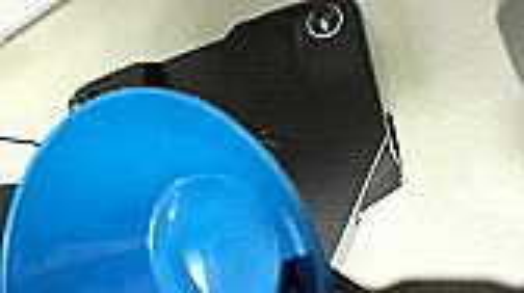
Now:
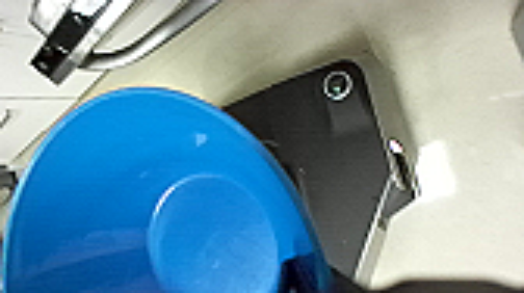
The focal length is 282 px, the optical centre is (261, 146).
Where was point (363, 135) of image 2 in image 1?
[353, 85]
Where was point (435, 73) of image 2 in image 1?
[418, 58]
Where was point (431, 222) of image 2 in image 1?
[403, 231]
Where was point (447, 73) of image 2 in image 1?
[431, 59]
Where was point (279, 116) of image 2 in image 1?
[243, 61]
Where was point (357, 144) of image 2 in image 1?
[344, 97]
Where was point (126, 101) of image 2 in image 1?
moved
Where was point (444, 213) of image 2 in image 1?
[418, 220]
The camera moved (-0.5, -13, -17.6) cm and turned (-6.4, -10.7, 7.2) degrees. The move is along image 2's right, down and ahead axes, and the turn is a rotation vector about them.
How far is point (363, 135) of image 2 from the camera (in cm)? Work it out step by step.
In image 1: (353, 85)
Lens distortion: small
Corrected for the turn = (353, 85) rotated by (6.4, 10.7, -7.2) degrees = (408, 28)
Shift in y = 28 - 135 = -107 px
Pixels from centre = 28 - 146 = -118 px
Depth = (focal length × move down - pixels from centre × move ahead) / shift = (282 × (-13) - (-118) × (-17.6)) / (-107) = (-3666 - 2076.8) / (-107) = -5742.8 / (-107) = 53.7 cm
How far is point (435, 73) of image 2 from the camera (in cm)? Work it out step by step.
In image 1: (418, 58)
Lens distortion: small
Corrected for the turn = (418, 58) rotated by (6.4, 10.7, -7.2) degrees = (489, -20)
Shift in y = -20 - 73 = -93 px
Pixels from centre = -20 - 146 = -166 px
Depth = (focal length × move down - pixels from centre × move ahead) / shift = (282 × (-13) - (-166) × (-17.6)) / (-93) = (-3666 - 2921.6) / (-93) = -6587.6 / (-93) = 70.8 cm
